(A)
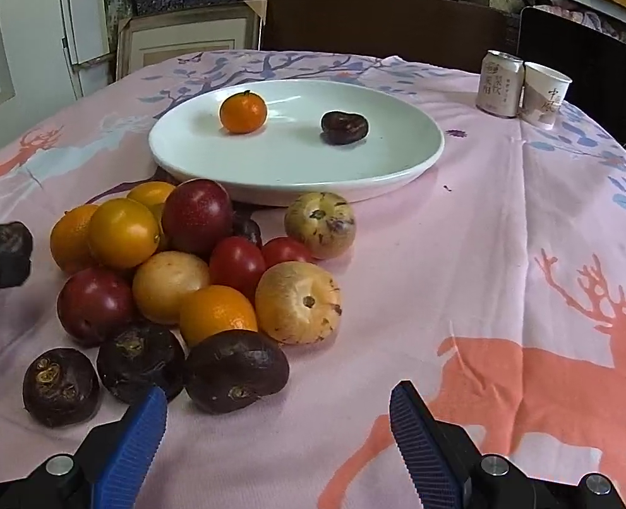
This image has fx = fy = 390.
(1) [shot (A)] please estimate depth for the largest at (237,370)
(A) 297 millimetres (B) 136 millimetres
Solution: B
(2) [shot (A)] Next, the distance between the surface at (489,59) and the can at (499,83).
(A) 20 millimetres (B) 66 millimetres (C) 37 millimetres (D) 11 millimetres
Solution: C
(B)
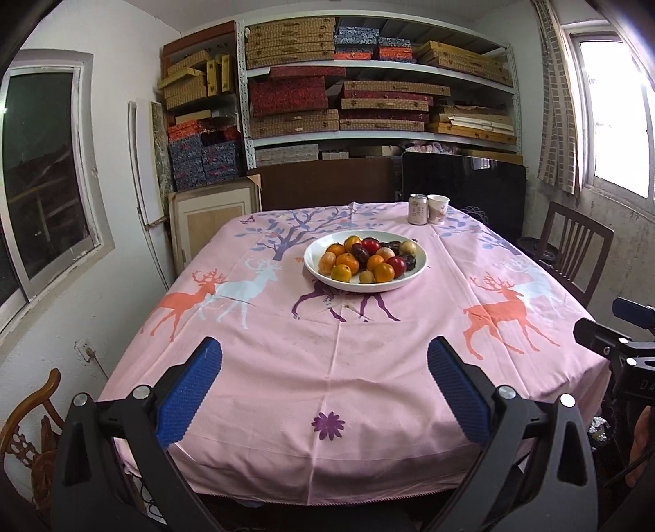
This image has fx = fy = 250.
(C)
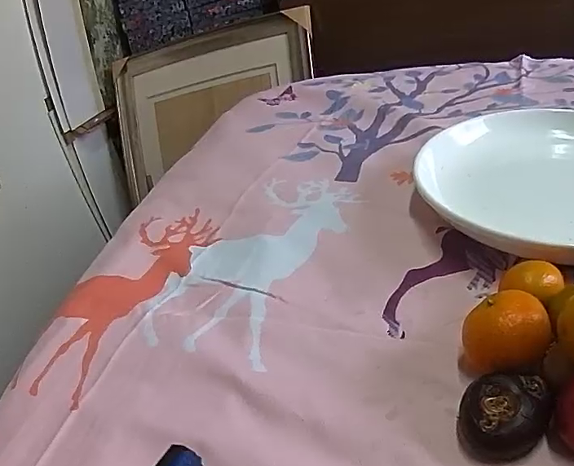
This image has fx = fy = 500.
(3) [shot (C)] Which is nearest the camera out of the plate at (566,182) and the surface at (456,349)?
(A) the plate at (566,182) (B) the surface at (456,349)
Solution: B
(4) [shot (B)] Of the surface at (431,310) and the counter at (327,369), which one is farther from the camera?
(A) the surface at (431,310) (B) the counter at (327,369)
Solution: A
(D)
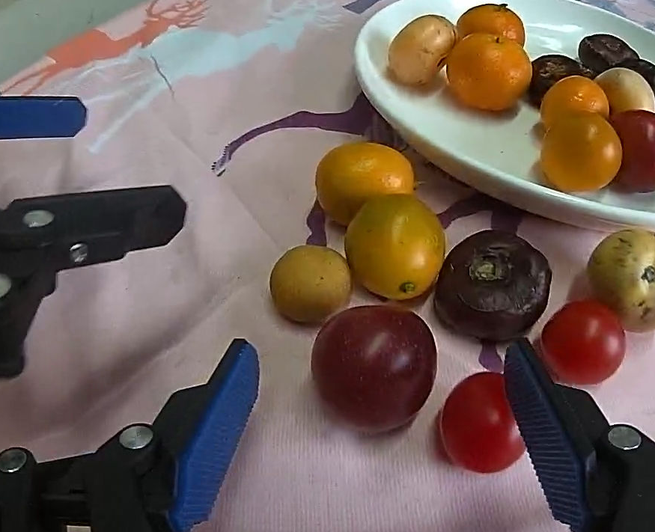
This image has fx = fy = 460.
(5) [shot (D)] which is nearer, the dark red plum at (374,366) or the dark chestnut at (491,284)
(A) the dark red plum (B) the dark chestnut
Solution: A
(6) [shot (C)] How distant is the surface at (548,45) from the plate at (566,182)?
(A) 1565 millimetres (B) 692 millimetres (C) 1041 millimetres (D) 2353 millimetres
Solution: C
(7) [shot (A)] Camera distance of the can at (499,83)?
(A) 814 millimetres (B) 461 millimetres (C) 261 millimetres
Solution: B
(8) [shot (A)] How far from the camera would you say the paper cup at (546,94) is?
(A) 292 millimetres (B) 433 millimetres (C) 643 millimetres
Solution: B
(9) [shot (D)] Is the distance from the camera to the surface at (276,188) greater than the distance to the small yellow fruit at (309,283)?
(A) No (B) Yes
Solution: B
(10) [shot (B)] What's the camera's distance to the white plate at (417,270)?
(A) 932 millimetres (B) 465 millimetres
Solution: B
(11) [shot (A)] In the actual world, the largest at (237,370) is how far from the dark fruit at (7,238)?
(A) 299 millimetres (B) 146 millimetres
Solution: B
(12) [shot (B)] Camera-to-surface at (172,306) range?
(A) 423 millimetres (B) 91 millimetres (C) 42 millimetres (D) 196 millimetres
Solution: A
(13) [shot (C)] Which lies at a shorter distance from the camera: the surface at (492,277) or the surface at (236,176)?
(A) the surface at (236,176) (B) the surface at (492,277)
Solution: B
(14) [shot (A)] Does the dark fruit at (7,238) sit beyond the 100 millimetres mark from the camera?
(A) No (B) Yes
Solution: B
